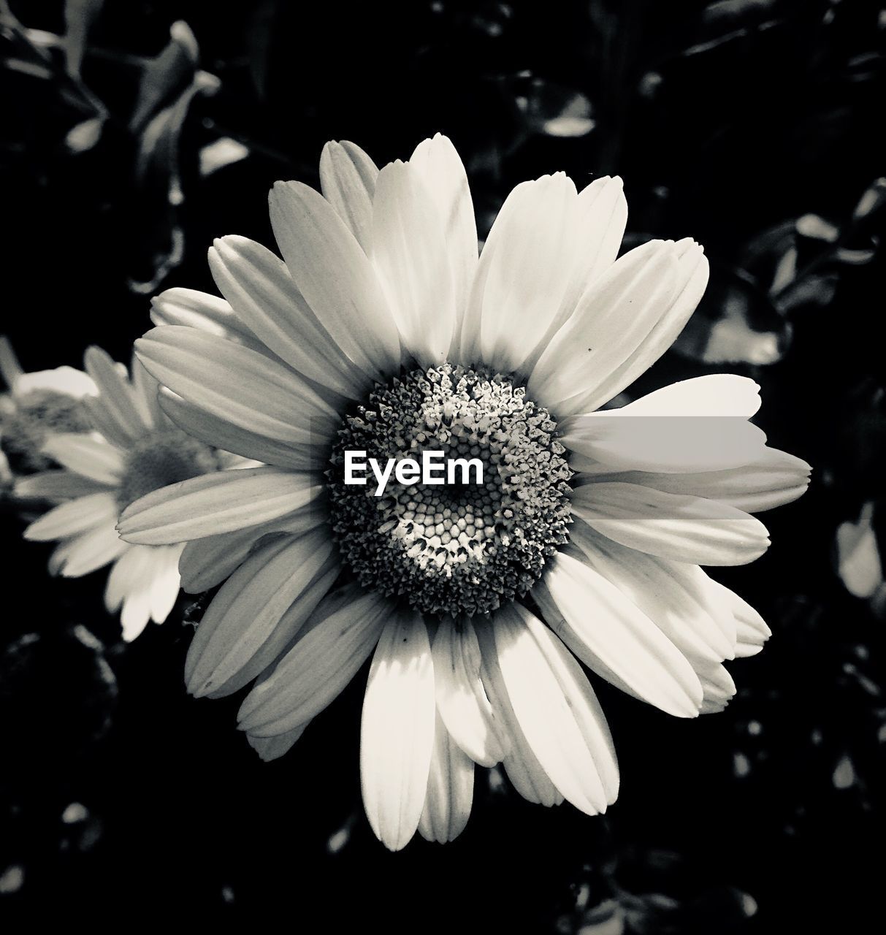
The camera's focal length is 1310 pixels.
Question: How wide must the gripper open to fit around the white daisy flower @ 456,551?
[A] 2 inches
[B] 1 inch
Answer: [A]

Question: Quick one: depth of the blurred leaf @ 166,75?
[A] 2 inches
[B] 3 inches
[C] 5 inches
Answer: [C]

